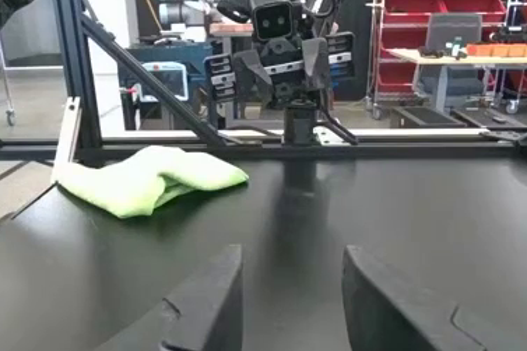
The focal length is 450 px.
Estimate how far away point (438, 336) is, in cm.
6.4
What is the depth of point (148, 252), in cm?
47.2
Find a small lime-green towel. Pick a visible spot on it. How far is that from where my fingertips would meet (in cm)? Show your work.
Where the fingertips would meet: pixel (297, 259), depth ≈ 10.9 cm
Small lime-green towel: pixel (132, 186), depth ≈ 56.1 cm
Ahead = object depth − fingertip depth = 56.1 − 10.9 = 45.2 cm
Right of the fingertips ≈ -16.0 cm
Down from the fingertips ≈ -1.3 cm
Straight-line distance = √(ahead² + right² + down²) = √(45.2² + (-16.0)² + (-1.3)²) = 48.0 cm
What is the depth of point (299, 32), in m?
0.582
